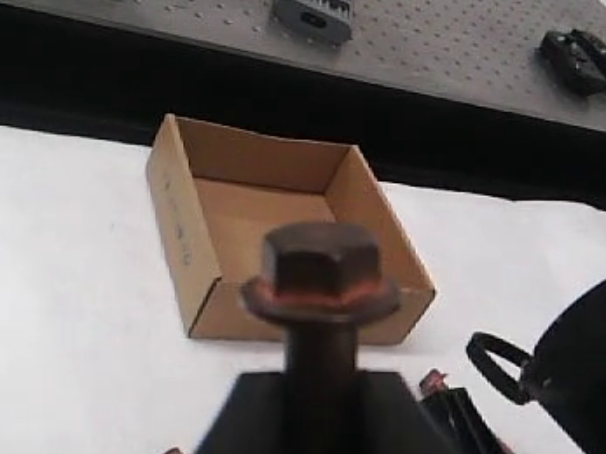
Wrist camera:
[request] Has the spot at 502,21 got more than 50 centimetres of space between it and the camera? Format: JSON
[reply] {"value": true}
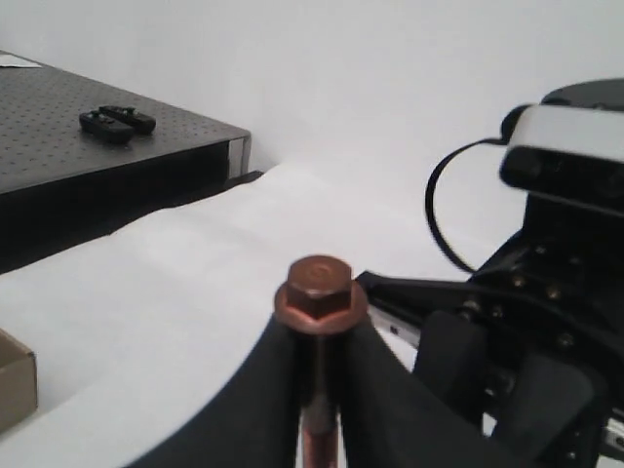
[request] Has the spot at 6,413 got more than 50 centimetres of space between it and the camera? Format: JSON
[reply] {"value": false}
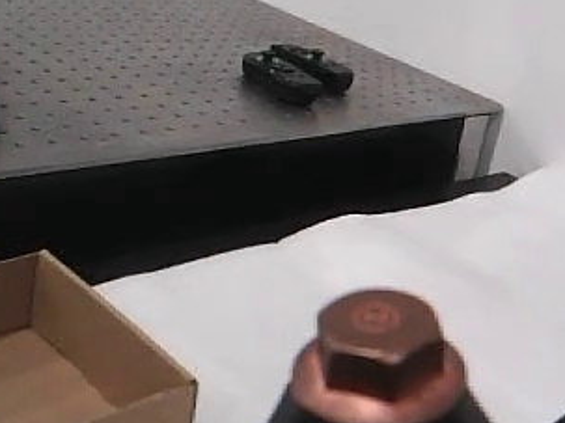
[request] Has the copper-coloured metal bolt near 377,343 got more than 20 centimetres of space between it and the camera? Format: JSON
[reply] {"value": false}
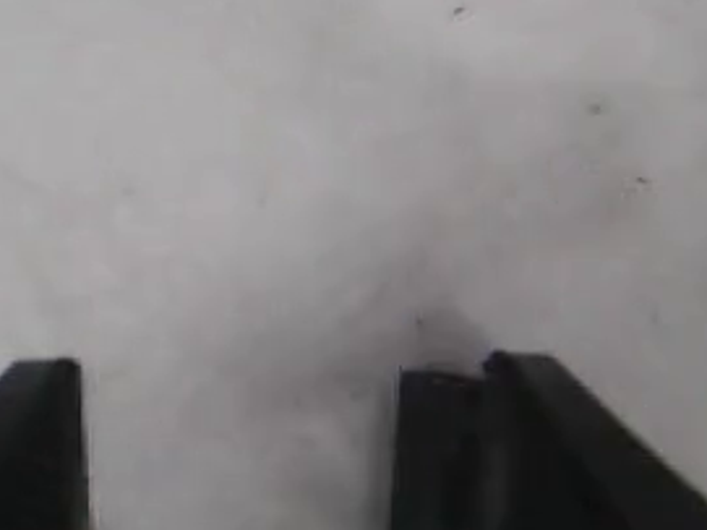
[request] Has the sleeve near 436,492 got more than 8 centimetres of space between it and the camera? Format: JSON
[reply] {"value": true}
